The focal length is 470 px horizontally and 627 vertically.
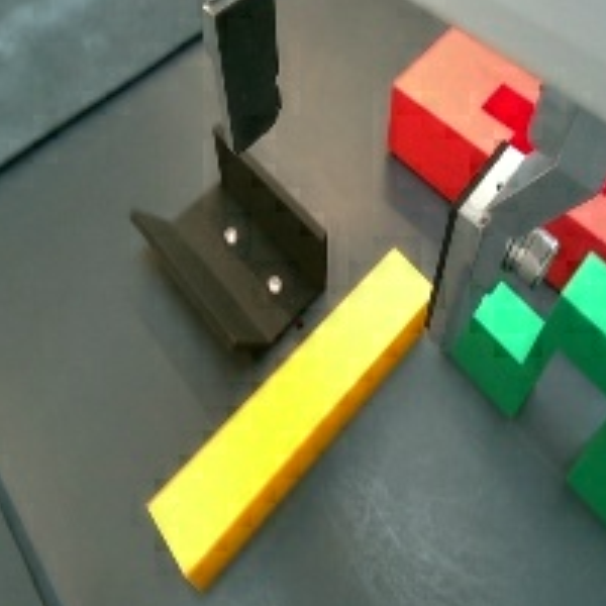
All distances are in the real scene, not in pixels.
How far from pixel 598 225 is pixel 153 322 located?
12.43 inches

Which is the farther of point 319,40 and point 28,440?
point 319,40

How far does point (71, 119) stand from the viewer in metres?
0.449

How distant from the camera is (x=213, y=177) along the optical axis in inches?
16.31

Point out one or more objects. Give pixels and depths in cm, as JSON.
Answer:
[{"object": "green block", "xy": [589, 362], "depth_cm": 23.6}, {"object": "fixture", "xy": [249, 265], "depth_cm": 36.2}, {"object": "small red block", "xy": [459, 110], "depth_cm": 36.3}]

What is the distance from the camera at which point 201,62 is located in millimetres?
484

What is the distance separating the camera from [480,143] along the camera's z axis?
0.347 metres

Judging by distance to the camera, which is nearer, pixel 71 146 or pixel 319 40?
pixel 71 146

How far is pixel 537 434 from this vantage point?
305mm

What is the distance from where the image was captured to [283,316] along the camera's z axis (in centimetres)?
34.1

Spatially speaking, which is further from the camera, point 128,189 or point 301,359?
point 128,189

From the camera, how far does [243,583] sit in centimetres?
27.2

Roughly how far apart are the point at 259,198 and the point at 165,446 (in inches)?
5.92

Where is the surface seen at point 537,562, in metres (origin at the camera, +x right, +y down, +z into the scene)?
(0.138, 0.114, 0.271)

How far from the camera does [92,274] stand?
1.222 feet

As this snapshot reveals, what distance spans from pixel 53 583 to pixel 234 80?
25.0 cm

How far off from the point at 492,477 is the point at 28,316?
33.9 centimetres

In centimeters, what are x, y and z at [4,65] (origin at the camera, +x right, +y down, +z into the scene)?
(-26.3, -15.8, 42.1)
